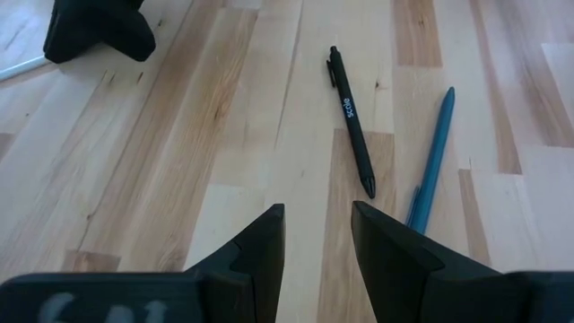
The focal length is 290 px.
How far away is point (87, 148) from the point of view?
0.24m

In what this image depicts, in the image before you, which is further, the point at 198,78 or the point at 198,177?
the point at 198,78

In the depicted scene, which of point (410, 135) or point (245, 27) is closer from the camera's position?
point (410, 135)

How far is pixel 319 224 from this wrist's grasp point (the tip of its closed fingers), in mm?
90

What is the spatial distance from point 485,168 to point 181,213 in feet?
0.72

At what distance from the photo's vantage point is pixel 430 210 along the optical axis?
0.20 m

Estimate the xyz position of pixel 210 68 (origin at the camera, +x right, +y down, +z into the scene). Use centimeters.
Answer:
(-7.5, -9.0, 27.2)

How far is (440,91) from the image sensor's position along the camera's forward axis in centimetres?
24.3

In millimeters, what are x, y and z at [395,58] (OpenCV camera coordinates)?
(96, -96, 264)

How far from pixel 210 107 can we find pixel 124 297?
0.23 m

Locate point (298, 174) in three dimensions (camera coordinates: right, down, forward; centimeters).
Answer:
(0.6, 0.8, 21.5)

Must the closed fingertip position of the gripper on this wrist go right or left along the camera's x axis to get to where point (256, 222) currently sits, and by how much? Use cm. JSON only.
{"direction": "left", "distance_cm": 2.0}

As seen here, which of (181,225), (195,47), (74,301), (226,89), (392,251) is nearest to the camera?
(74,301)

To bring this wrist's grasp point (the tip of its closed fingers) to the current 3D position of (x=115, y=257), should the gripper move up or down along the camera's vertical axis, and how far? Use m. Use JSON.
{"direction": "down", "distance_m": 0.044}

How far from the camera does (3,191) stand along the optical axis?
223mm

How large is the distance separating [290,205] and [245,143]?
6.4 cm

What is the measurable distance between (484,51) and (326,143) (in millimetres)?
176

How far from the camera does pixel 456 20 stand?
28.3 centimetres

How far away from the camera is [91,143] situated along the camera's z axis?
239 mm

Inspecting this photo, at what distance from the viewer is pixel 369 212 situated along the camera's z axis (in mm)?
95

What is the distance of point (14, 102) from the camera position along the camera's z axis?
26.6 centimetres

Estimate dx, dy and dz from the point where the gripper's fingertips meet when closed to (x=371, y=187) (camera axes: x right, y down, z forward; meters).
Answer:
(0.046, -0.003, 0.091)

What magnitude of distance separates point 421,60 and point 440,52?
22mm

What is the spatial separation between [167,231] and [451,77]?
0.854ft

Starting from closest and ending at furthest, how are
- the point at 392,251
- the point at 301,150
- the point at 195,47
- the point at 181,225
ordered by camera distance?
the point at 392,251
the point at 181,225
the point at 301,150
the point at 195,47

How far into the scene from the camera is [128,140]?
0.24m

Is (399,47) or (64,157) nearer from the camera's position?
(64,157)
